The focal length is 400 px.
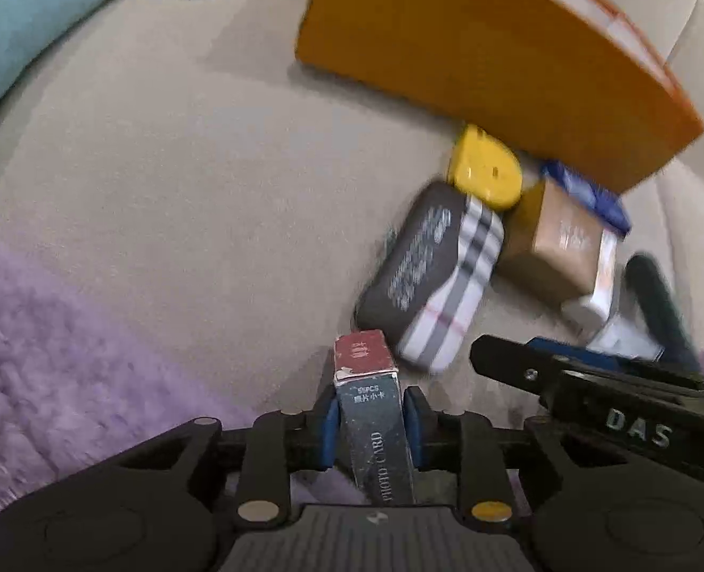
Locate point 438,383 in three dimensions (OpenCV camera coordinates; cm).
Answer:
(4.4, 5.0, 19.7)

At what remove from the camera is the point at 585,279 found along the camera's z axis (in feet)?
0.680

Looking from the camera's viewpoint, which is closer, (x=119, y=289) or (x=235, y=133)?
(x=119, y=289)

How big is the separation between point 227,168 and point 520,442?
17.8cm

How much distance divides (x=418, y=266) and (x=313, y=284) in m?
0.050

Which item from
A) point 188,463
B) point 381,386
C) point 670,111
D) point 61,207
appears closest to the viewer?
point 188,463

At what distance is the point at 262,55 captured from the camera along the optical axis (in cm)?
22.1

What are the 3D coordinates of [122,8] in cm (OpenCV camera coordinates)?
(-17.4, -20.7, 20.6)

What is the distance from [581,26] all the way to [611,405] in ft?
0.667

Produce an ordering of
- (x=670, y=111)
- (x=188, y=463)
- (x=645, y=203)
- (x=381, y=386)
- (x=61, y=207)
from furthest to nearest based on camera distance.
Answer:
(x=645, y=203), (x=670, y=111), (x=61, y=207), (x=381, y=386), (x=188, y=463)

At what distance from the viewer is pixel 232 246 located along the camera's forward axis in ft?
0.597

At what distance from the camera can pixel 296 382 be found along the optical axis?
0.566 ft

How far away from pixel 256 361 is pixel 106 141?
0.144m

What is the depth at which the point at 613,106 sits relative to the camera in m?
0.210

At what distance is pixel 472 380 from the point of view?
7.99 inches

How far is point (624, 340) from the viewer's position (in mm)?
202

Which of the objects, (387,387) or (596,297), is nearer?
(387,387)

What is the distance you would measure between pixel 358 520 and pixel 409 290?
0.134 metres

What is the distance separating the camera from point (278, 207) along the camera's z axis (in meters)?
0.194

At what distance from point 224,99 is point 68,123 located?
0.313 feet

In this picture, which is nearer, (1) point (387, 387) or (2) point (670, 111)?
(1) point (387, 387)

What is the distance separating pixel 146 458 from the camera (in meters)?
0.073

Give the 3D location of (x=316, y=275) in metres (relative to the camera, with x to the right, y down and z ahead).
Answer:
(-0.017, -0.005, 0.190)
